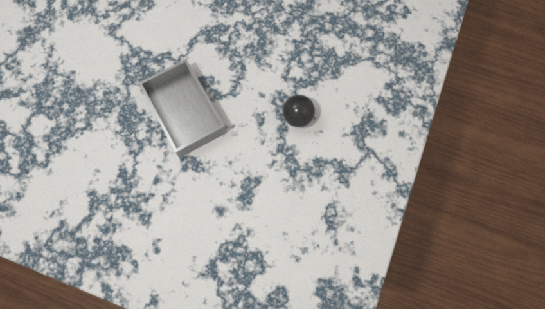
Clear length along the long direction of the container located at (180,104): 96 millimeters
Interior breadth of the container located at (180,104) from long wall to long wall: 59 millimeters
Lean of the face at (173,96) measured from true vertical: 90 degrees
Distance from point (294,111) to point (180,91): 151 millimeters
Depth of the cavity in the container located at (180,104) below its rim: 21 millimeters
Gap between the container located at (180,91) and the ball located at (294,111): 71 millimeters
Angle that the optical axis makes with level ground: 73 degrees
